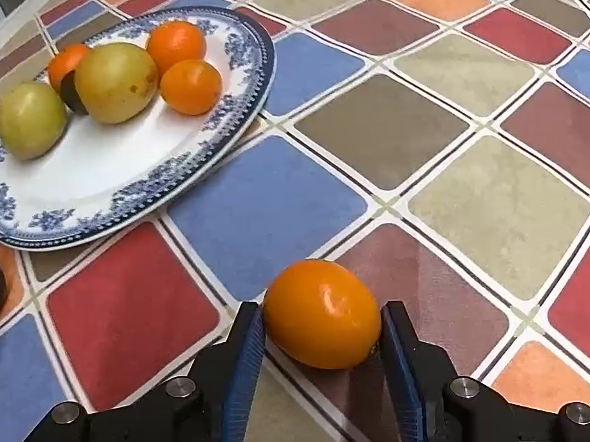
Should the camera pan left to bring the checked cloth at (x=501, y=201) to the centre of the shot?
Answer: no
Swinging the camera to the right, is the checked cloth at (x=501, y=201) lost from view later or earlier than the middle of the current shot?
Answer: later
